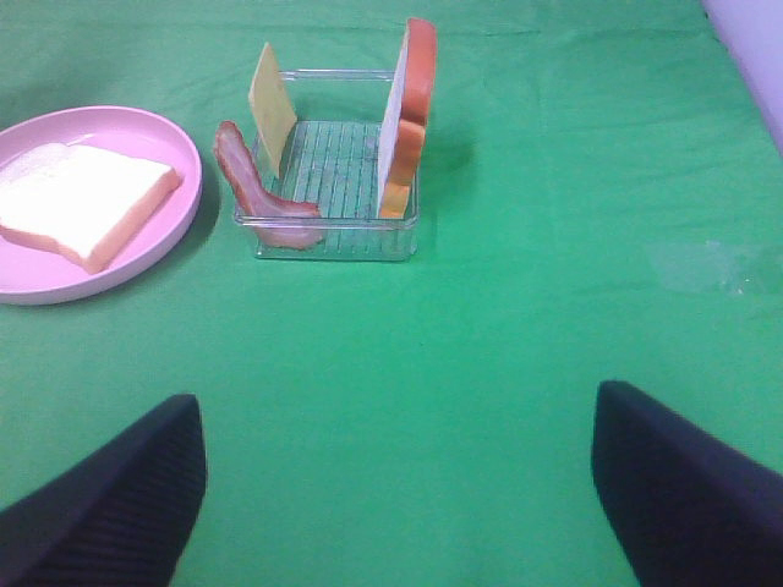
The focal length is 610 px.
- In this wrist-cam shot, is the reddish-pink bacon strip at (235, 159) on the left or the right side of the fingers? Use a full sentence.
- Compared with the jaws, the reddish-pink bacon strip at (235, 159) is off to the left.
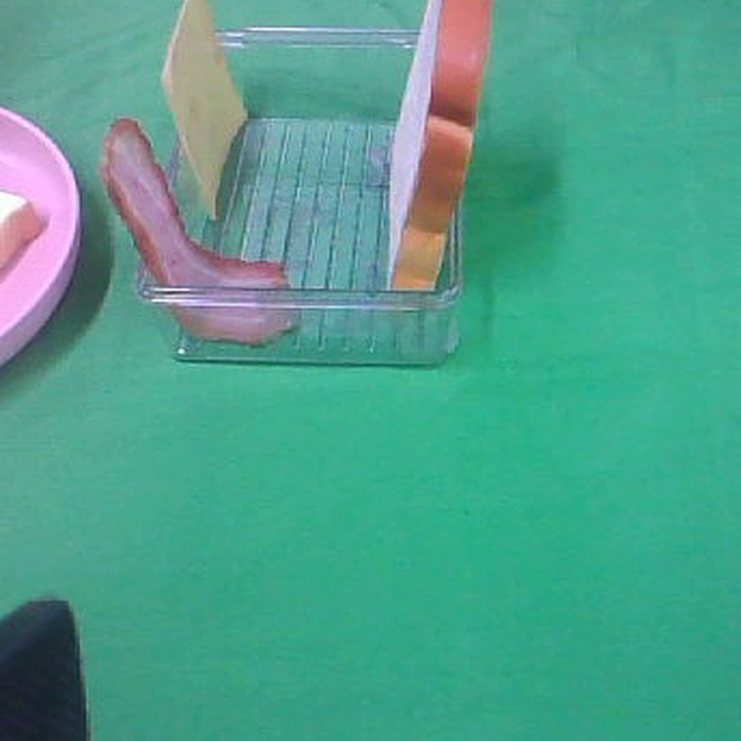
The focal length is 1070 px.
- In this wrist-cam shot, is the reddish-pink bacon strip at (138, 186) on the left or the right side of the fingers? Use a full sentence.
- Compared with the jaws, the reddish-pink bacon strip at (138, 186) is off to the left.
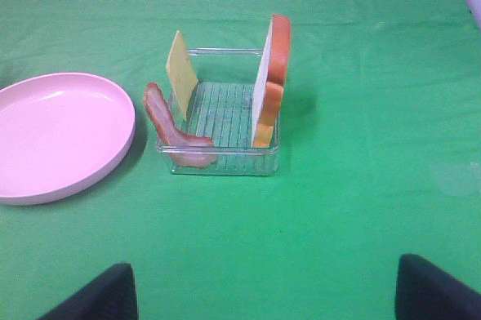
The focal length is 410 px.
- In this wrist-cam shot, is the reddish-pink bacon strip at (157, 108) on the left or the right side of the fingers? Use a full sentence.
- Compared with the jaws, the reddish-pink bacon strip at (157, 108) is off to the left.
